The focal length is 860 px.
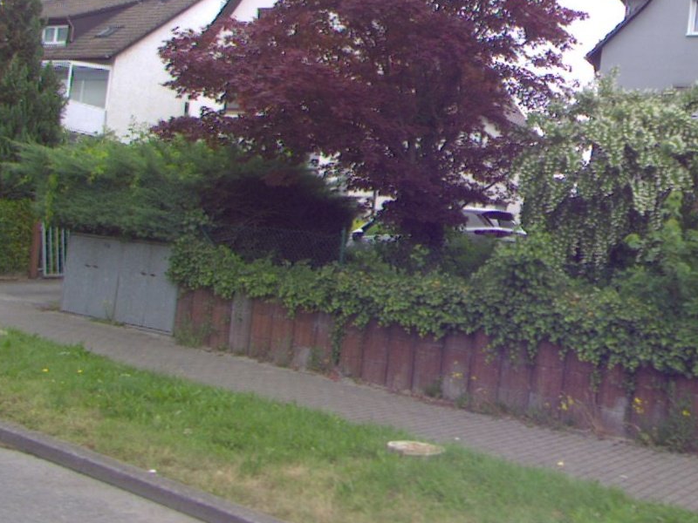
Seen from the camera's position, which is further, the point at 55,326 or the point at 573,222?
the point at 55,326

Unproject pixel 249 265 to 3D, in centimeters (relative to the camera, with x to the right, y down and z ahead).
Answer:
(-147, 6, 1402)

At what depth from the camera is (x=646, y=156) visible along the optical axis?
9.97 metres

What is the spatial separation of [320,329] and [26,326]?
166 inches

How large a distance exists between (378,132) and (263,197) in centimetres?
405

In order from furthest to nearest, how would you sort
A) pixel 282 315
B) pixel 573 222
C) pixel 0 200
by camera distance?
pixel 0 200 > pixel 282 315 > pixel 573 222

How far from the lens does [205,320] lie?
12616 mm

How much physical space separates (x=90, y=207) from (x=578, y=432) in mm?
8337

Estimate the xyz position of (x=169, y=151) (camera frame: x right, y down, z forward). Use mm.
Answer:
(-2548, -1564, 13742)

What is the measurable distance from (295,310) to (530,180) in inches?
133

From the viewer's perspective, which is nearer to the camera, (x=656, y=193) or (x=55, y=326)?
(x=656, y=193)

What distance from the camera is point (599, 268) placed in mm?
10782

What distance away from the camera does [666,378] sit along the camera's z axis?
7948mm

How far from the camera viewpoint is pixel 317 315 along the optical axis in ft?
36.7

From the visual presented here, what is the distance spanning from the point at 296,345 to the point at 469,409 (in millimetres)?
2912

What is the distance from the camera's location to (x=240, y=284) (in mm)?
11993

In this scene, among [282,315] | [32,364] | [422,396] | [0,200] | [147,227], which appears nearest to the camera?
[32,364]

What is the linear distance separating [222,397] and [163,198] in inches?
210

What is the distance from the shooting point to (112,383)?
8.44m

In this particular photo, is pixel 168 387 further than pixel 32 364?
No

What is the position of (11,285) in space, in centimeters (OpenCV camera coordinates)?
(-614, 45, 1801)

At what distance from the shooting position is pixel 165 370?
946 centimetres

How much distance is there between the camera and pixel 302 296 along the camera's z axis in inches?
439
